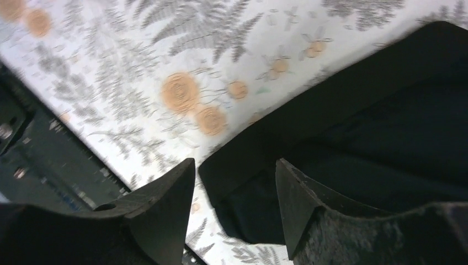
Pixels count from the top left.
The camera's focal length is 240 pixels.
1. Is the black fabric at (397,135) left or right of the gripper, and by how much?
Roughly 13.5 cm right.
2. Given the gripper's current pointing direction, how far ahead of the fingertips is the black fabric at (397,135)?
4.5 cm more.
